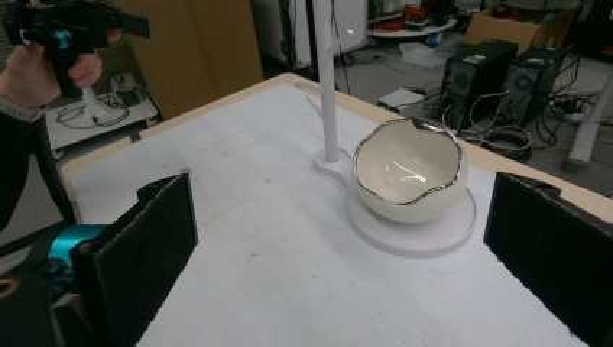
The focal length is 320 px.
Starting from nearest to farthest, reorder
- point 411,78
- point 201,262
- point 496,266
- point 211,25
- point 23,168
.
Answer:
point 496,266 → point 201,262 → point 23,168 → point 211,25 → point 411,78

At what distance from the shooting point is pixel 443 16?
276.6cm

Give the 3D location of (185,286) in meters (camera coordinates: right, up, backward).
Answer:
(-0.140, -0.133, -0.364)

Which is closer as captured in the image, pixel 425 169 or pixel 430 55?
pixel 425 169

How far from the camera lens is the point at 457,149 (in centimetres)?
34.4

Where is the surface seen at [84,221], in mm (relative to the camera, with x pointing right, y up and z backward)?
(-336, -74, -473)

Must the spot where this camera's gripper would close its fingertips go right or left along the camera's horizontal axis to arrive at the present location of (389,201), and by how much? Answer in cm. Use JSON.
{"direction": "right", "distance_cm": 8.3}

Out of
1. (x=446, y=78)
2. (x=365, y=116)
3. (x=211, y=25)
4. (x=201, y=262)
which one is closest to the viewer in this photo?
(x=201, y=262)

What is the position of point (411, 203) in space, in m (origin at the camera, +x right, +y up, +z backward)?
(0.112, -0.032, -0.334)

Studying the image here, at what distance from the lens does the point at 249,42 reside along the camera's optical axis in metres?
2.016

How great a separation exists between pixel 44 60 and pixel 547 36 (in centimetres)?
274.7

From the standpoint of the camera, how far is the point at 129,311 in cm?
6.2

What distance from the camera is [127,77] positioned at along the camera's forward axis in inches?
88.85

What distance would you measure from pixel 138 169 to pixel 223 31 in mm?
1589

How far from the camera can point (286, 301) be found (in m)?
0.339

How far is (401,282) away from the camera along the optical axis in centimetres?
34.2

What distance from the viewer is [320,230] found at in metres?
0.411

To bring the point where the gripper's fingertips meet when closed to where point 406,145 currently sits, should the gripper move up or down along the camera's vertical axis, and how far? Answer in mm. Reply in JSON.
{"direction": "up", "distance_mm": 43}

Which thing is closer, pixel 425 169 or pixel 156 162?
pixel 425 169

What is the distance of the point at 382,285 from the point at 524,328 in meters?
0.133

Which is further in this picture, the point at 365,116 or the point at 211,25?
the point at 211,25

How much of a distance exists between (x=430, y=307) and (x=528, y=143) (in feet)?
4.954

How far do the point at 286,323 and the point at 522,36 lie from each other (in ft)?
8.353

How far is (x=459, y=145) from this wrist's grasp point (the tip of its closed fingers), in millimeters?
283

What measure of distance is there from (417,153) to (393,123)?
50 millimetres

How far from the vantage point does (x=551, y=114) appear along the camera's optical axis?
1677 mm

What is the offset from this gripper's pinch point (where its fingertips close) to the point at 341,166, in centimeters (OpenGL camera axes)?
(4.7, 1.6, -38.0)
